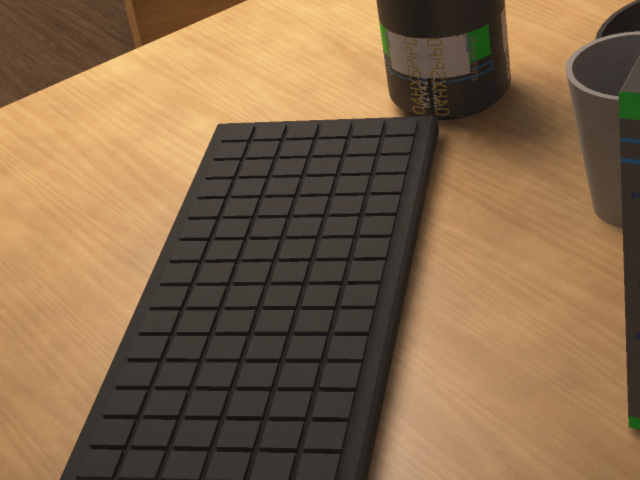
* **the keyboard near column 269, row 309 distance to camera:** 67 centimeters
* **point column 239, row 387 camera range:** 63 centimeters
* **point column 617, row 81 depth from viewpoint:** 71 centimeters
* **point column 230, row 403 range from camera:** 62 centimeters
* **front-most of point column 364, row 75, point column 473, row 333:** point column 473, row 333
